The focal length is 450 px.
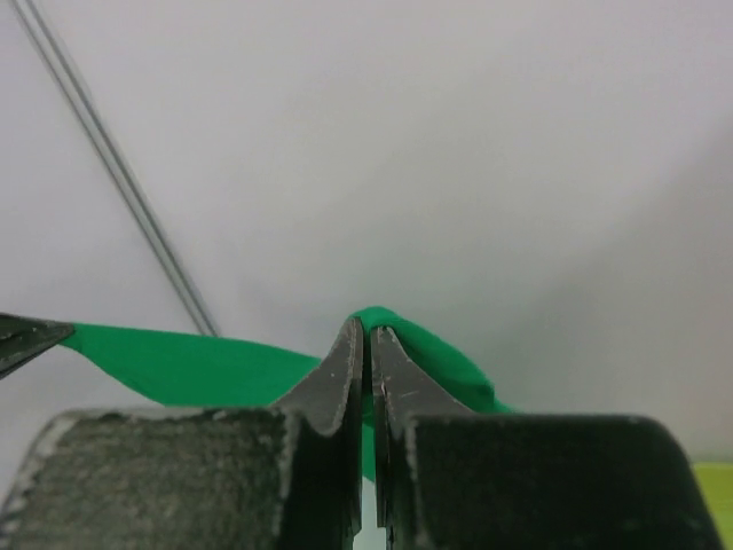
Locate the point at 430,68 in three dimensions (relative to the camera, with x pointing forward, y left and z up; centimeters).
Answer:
(46.2, -6.0, 21.8)

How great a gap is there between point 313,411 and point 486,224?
19.49 inches

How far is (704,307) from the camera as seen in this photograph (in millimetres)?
484

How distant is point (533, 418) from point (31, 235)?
2.898ft

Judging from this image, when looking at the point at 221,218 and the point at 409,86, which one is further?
the point at 221,218

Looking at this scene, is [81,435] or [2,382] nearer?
[81,435]

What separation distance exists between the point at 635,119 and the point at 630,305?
0.218 metres

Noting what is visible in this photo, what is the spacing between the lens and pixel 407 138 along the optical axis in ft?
1.703

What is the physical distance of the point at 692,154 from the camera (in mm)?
407

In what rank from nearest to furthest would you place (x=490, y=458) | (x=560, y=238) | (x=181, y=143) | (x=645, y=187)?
1. (x=490, y=458)
2. (x=645, y=187)
3. (x=560, y=238)
4. (x=181, y=143)

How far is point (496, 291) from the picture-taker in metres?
0.592

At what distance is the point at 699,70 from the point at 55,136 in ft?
2.870

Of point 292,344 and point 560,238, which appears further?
point 292,344

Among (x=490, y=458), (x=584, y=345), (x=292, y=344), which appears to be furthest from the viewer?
(x=292, y=344)

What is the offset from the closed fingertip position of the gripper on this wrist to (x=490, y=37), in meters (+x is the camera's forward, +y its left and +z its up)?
(0.272, -0.114, 0.246)

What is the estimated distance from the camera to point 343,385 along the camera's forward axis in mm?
90

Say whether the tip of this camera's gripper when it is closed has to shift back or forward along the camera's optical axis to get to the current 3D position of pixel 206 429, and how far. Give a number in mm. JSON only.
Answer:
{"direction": "back", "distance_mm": 116}

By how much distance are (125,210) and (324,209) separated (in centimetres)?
44.7

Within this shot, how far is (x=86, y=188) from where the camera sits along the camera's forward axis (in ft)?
2.553

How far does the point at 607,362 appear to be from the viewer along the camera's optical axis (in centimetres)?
58.1

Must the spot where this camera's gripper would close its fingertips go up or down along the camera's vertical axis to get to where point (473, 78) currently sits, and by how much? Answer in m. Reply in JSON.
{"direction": "up", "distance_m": 0.219}

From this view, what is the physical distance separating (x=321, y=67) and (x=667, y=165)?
1.236 feet

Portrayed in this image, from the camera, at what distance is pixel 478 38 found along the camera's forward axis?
427mm

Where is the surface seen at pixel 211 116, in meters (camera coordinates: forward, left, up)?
(0.629, 0.227, 0.229)

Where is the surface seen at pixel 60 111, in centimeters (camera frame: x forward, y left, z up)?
(73.2, 51.5, 27.5)

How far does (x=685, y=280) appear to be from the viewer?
1.562ft

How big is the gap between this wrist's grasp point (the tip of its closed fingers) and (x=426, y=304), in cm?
51.8
